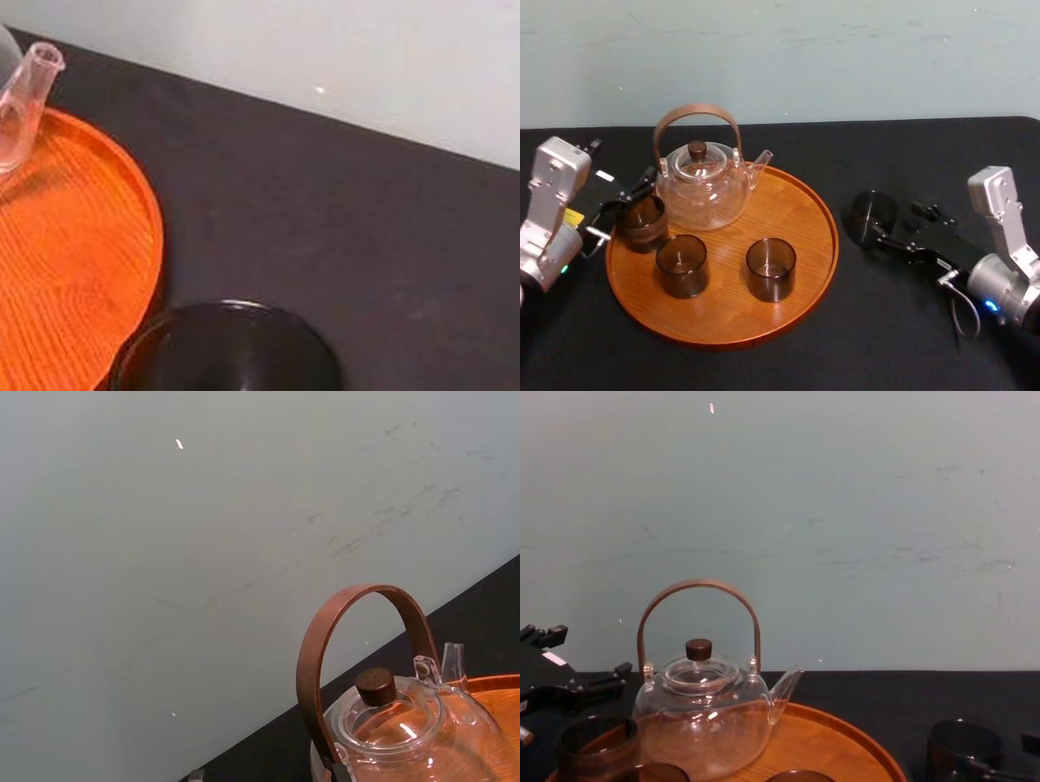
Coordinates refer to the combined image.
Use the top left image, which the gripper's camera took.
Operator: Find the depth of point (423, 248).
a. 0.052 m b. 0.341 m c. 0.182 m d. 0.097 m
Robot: b
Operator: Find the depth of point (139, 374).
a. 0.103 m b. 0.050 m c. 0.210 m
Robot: c
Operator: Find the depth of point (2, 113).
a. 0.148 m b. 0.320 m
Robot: b
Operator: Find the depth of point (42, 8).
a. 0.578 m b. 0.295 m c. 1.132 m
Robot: a
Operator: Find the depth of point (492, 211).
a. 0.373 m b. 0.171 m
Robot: a
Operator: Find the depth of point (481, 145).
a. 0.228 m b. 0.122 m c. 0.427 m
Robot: c
